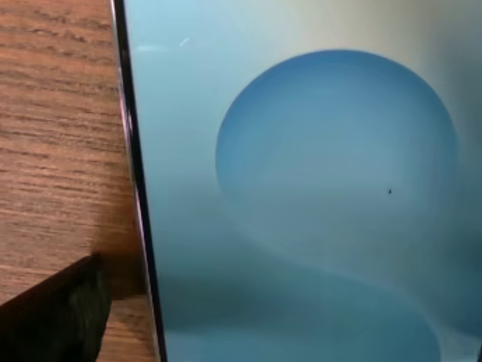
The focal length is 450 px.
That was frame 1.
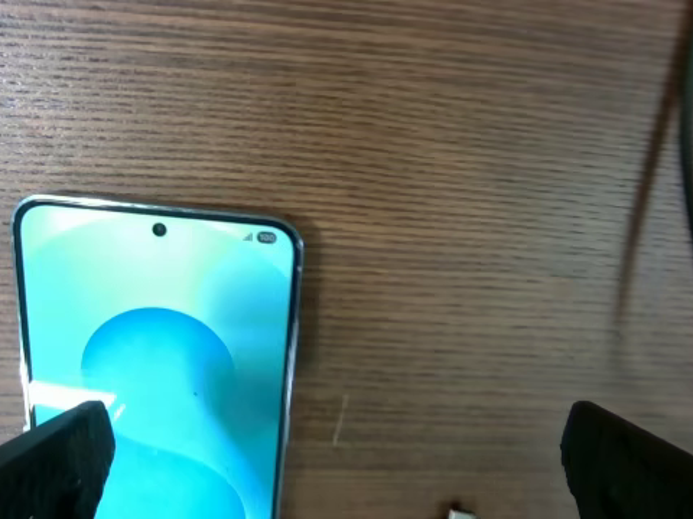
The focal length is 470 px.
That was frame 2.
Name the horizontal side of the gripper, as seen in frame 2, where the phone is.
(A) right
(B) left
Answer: B
